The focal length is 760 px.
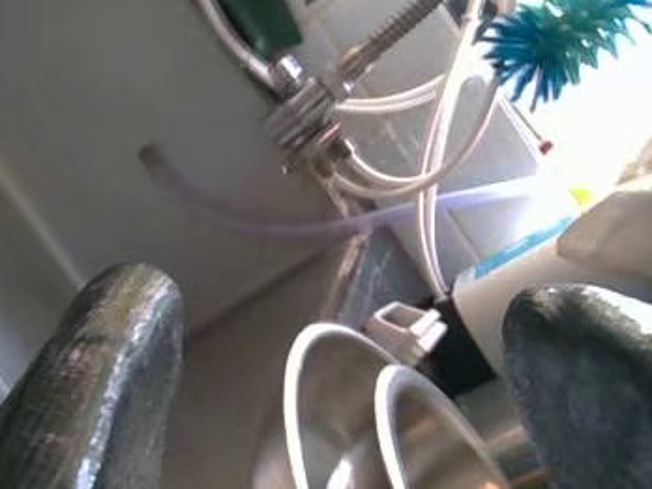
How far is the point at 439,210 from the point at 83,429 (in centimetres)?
53.9

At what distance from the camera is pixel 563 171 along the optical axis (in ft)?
1.896

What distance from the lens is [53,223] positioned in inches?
22.94

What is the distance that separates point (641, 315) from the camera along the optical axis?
84 millimetres

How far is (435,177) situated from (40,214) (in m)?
0.317

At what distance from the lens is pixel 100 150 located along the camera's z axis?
56.1 cm

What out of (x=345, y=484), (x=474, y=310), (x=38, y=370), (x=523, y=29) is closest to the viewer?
(x=38, y=370)

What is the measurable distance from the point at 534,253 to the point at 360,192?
0.393 ft

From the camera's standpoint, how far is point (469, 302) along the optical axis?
50.5 centimetres

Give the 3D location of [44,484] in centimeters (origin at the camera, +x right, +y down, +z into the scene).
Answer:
(-2.2, 1.9, 5.6)

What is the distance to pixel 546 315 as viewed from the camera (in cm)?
9.5

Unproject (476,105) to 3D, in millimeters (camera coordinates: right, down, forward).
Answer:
(96, -89, 501)

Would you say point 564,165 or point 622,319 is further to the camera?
point 564,165

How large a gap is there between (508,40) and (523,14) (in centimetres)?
1.5

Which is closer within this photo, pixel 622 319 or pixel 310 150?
pixel 622 319

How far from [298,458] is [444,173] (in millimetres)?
300

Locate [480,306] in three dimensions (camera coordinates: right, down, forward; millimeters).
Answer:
(99, 41, 500)

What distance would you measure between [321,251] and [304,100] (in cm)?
13.7

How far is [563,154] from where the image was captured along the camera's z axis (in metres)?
0.586

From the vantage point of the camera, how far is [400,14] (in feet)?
1.364

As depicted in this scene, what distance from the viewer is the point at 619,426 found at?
0.257ft

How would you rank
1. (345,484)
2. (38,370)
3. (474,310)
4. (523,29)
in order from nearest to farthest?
(38,370)
(345,484)
(523,29)
(474,310)
